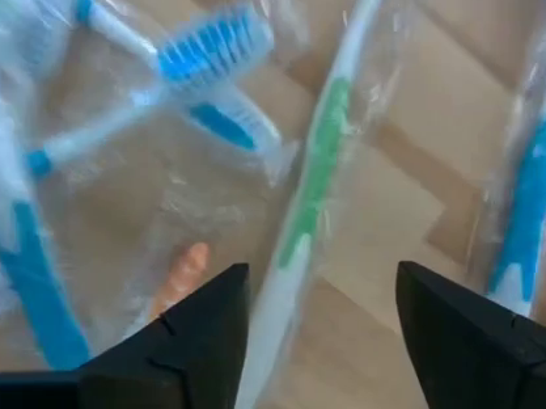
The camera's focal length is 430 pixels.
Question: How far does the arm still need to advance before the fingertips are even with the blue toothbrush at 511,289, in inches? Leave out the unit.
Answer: 1.0

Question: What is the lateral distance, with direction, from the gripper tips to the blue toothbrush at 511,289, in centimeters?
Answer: right: 6.1

